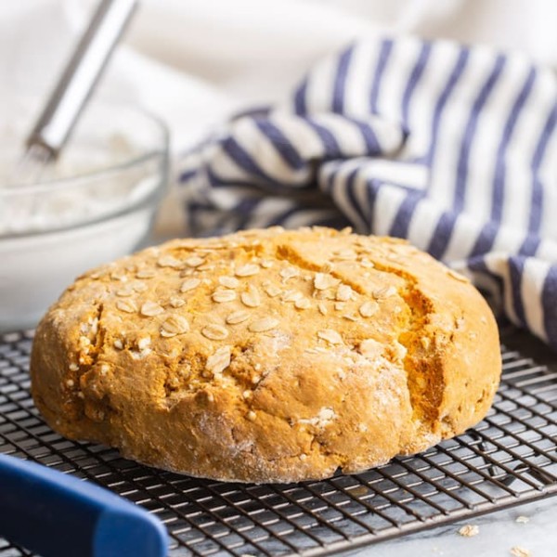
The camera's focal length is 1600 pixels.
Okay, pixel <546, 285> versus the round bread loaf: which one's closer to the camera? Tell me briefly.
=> The round bread loaf.
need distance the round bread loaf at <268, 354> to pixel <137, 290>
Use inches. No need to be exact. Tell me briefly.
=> Roughly 3 inches.
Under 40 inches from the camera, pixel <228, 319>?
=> yes
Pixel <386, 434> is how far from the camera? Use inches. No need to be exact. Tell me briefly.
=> Its depth is about 25 inches.
